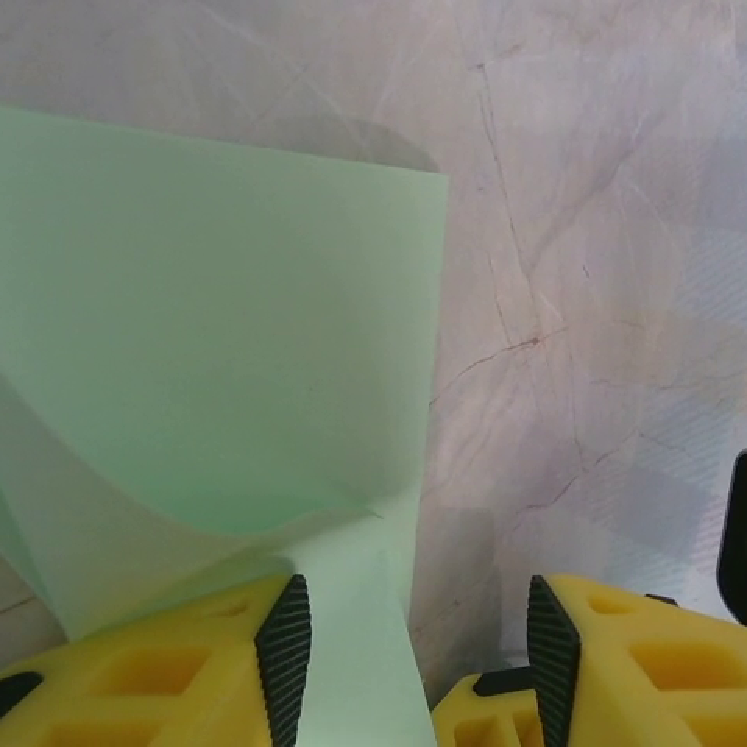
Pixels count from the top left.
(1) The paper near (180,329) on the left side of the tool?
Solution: Yes.
